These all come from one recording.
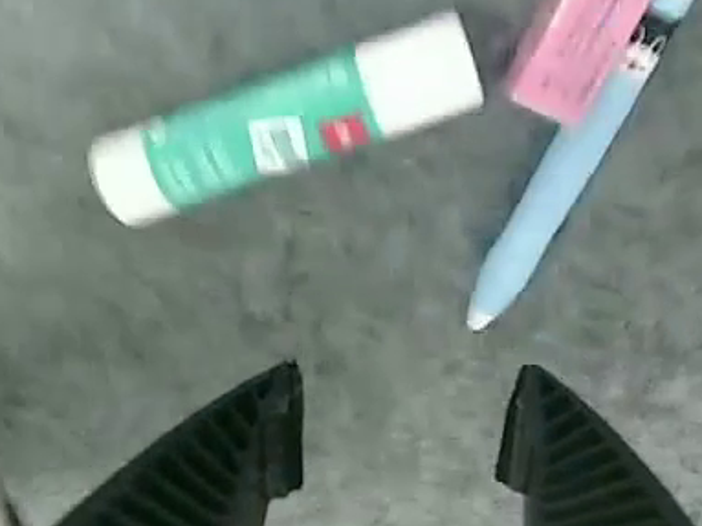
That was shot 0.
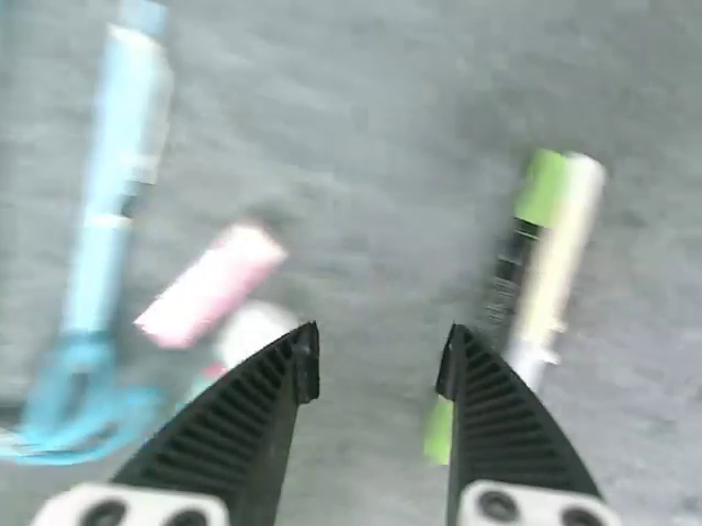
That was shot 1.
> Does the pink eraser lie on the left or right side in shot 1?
left
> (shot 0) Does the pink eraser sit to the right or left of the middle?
right
